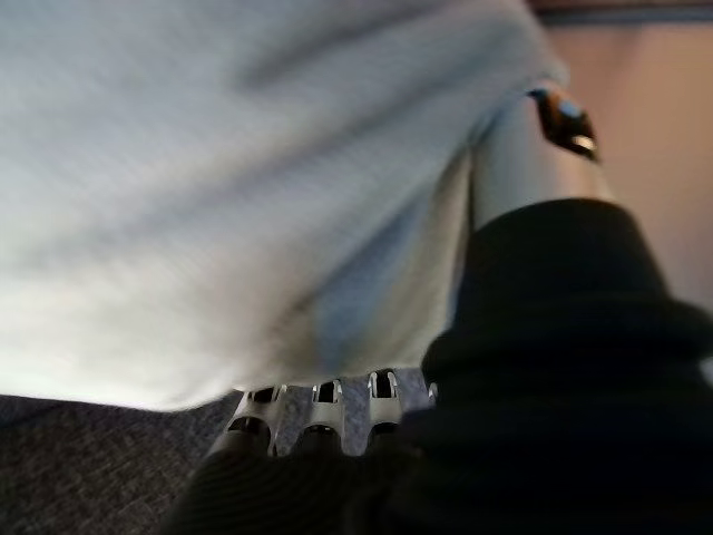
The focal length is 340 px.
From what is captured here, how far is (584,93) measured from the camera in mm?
602
